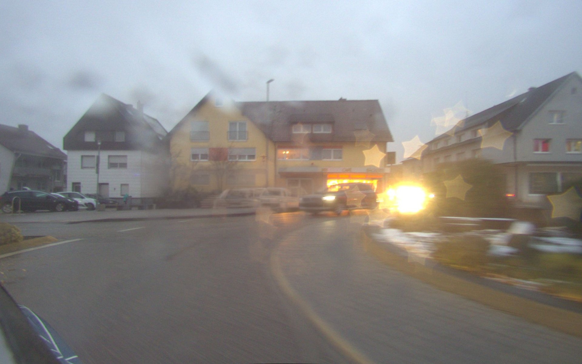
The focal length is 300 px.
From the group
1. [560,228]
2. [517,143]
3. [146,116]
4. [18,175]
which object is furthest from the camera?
[146,116]

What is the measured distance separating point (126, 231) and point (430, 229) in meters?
9.25

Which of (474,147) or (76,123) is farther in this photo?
(474,147)

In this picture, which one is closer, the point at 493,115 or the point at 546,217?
the point at 546,217

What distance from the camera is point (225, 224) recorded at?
11.4 metres

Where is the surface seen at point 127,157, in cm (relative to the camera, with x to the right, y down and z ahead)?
(-1822, -264, 3464)

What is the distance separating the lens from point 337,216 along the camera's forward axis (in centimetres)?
1356

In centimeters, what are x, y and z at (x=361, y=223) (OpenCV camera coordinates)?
(253, 139, 1016)

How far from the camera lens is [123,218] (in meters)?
14.0

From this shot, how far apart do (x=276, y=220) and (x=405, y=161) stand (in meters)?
52.7

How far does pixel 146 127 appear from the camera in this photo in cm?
3963

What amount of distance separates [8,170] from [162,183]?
52.3ft

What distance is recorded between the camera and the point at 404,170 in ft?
169

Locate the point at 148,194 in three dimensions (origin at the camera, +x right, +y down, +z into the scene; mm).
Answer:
(-16768, 1634, 36706)

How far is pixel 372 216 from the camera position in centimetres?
1253

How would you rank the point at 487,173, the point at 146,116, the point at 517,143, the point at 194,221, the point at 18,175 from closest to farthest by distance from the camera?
the point at 487,173 < the point at 194,221 < the point at 517,143 < the point at 18,175 < the point at 146,116

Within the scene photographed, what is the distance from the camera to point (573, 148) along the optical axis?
29778 mm

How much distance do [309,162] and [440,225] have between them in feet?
81.5

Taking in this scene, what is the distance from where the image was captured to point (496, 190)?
321 inches

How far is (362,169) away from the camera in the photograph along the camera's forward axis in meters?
30.4

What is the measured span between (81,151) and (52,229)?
28.7m

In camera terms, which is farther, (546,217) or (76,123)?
(76,123)

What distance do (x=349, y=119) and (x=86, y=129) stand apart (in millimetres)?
30162
